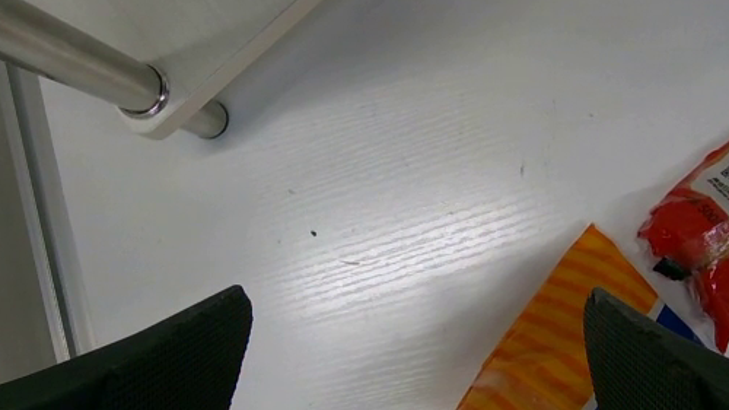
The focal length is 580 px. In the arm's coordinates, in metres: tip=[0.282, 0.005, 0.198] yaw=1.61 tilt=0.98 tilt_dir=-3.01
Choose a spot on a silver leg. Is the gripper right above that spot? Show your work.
Silver leg: at (57, 47)
Spot straight below the gripper: (466, 289)
Offset right in the picture ≈ -0.152 m
Offset up in the picture ≈ 0.094 m
Picture right, in the arm's axes = (cos(yaw), sin(yaw)) = (cos(1.61), sin(1.61)) = (-0.039, 0.999)
Picture up, in the arm's axes = (-sin(yaw), cos(yaw)) = (-0.999, -0.039)
Move = offset right · picture right + offset up · picture up = -0.152 · (-0.039, 0.999) + 0.094 · (-0.999, -0.039) = (-0.088, -0.156) m
Target = tip + move = (0.282, 0.005) + (-0.088, -0.156) = (0.194, -0.151) m
Length of the move = √((-0.088)² + (-0.156)²) = 0.179 m
Lined up (within 0.02 m)? 0.179 ≥ 0.02, so no
